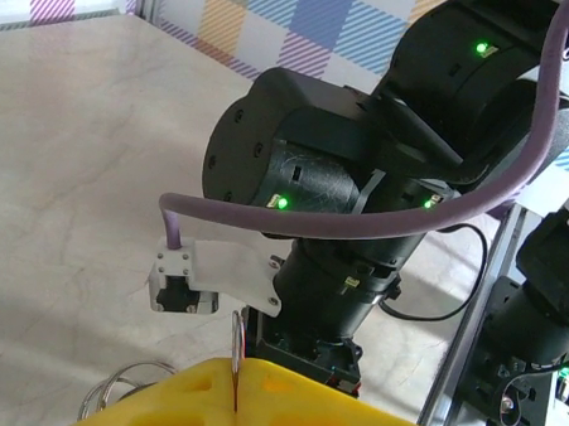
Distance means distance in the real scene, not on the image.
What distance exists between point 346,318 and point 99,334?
0.630 ft

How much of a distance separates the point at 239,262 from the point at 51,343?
15.9 cm

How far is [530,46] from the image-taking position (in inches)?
8.47

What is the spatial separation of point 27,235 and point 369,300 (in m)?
0.296

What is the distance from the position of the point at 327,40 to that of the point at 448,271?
17.03 inches

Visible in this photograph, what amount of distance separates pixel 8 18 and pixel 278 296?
0.679m

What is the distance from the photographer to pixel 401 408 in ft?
1.331

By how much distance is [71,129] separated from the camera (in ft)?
1.776

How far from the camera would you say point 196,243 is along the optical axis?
29.2 cm

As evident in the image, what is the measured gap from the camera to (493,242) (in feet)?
2.167

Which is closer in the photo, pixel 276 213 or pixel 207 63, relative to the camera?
pixel 276 213

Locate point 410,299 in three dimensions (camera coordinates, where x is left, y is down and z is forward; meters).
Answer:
(-0.126, 0.087, 0.516)

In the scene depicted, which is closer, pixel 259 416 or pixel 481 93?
pixel 259 416

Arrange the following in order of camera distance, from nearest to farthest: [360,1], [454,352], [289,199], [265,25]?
[289,199] → [454,352] → [360,1] → [265,25]

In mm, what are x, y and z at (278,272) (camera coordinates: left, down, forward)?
(4, 35, 296)

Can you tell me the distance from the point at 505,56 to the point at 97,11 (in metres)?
0.817

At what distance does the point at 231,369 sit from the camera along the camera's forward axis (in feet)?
0.279

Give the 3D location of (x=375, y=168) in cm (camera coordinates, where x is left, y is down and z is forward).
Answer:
(-3.9, -1.9, 21.9)

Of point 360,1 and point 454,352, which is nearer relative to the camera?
point 454,352

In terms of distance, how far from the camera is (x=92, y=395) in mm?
320

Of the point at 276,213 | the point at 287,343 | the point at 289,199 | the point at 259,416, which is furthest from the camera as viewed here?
the point at 287,343

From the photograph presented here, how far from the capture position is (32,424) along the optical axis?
0.294m

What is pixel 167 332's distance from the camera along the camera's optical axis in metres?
0.382
